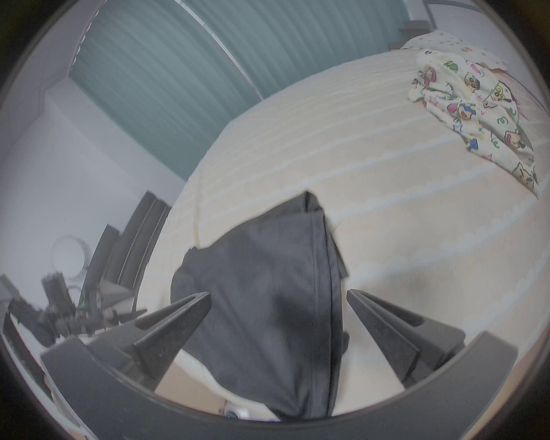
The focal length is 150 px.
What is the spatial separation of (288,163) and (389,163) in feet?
0.609

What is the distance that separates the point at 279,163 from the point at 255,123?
1.481 feet

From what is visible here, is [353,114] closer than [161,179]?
Yes

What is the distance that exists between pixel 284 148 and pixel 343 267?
30.0 centimetres

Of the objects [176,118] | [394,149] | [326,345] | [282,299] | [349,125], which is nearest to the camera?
[326,345]

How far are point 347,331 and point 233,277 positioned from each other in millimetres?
144

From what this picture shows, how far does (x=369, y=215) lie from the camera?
0.155 meters

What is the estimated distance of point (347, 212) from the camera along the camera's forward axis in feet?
0.569

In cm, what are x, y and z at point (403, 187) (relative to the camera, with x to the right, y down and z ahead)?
(15.9, -4.0, 14.6)

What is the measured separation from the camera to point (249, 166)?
0.383m

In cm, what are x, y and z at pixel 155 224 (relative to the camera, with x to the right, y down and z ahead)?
(-151.5, 4.7, 157.7)

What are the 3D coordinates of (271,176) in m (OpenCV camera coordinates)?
(-0.007, -0.091, 0.301)

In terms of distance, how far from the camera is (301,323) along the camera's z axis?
0.115 metres

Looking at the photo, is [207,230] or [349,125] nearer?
[349,125]

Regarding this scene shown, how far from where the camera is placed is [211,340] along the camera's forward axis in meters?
0.149

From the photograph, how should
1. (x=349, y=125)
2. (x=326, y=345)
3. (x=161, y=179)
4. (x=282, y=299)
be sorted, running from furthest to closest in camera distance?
(x=161, y=179) > (x=349, y=125) > (x=282, y=299) > (x=326, y=345)

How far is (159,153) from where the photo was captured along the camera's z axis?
1.617 metres

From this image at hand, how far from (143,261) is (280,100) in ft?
6.647

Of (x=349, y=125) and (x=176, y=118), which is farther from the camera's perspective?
(x=176, y=118)

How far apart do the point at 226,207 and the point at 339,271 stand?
0.909ft

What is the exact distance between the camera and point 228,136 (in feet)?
2.529

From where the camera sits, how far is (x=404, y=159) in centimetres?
16.0

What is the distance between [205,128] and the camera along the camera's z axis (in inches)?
56.91
